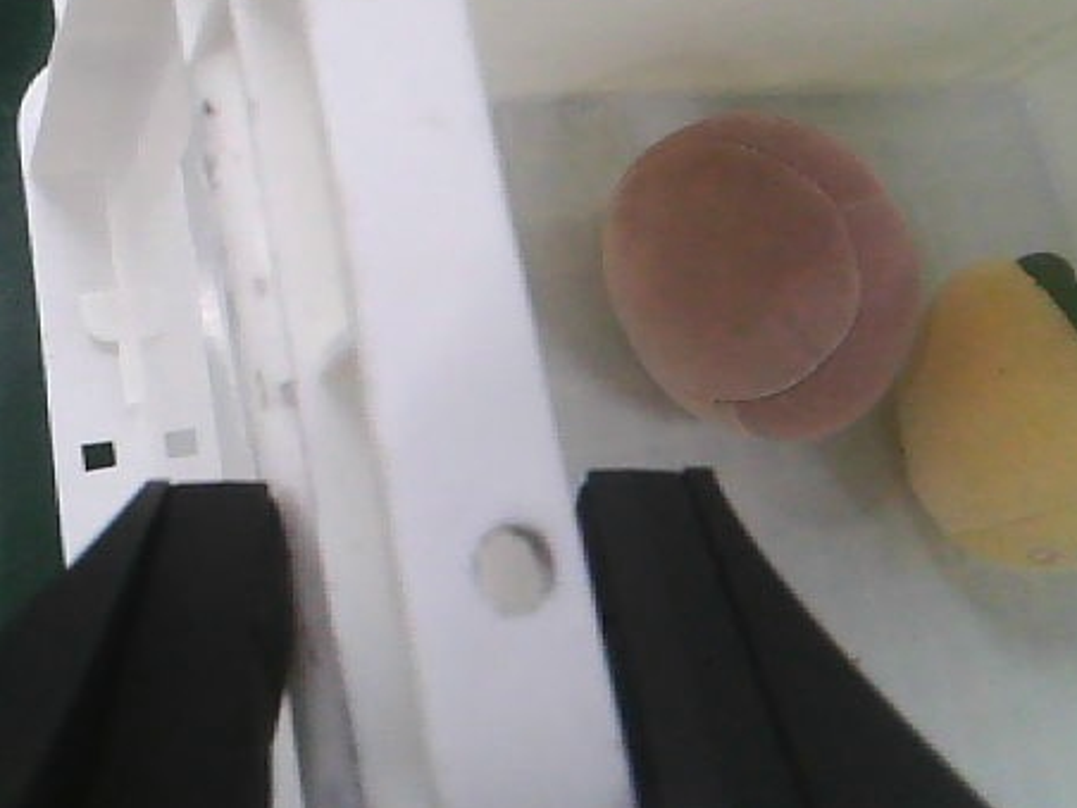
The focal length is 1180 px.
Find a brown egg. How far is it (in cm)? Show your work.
Position in the image: (758, 253)
Edge pixels: (605, 221), (913, 324)
Size in the image = √((913 - 605)² + (324 - 221)²) = 325 px
True size ≈ 9.0 cm
Distance from the camera = focal length × true size / size in the image = 1180 × 9.0 / 325 = 32.7 cm
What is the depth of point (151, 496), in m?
0.105
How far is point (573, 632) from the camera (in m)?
0.080
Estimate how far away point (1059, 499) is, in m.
0.316
